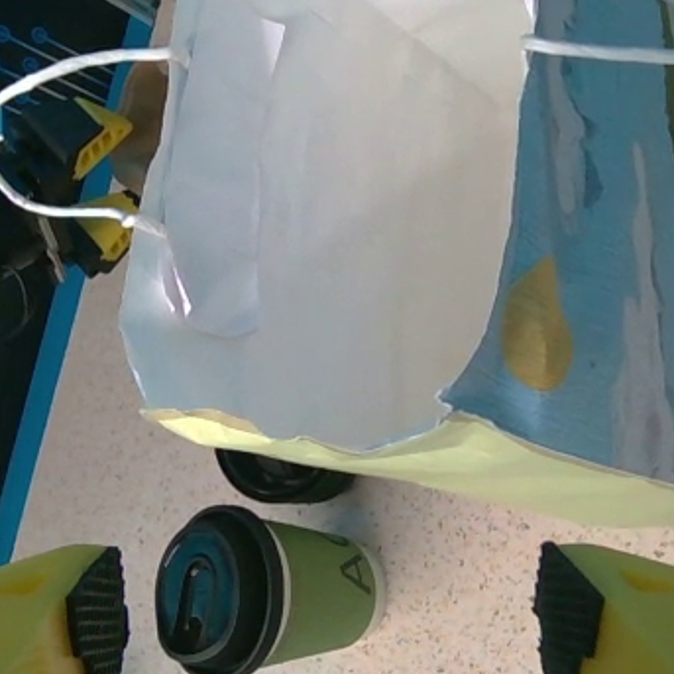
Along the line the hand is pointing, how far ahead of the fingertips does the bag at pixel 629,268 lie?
approximately 132 millimetres
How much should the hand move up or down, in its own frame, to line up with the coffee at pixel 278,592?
down by 229 millimetres
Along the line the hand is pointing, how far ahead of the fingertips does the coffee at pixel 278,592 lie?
approximately 209 millimetres
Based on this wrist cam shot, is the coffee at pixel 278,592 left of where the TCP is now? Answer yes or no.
yes
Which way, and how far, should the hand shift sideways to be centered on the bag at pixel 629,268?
right by 87 millimetres
